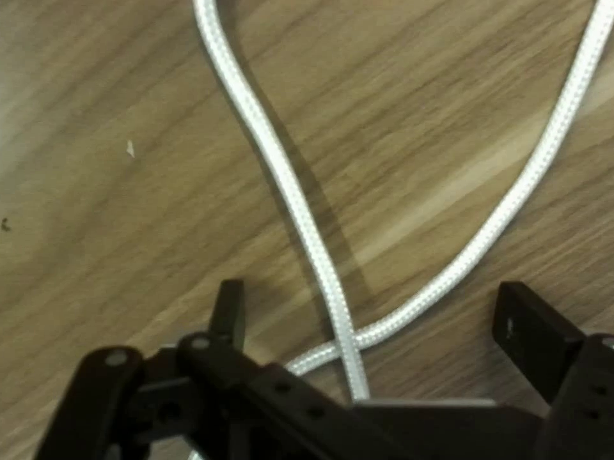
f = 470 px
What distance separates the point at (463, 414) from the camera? 3.7 inches
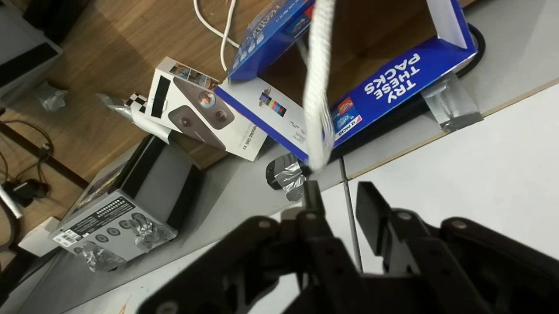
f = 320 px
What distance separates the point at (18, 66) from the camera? 20.3 inches
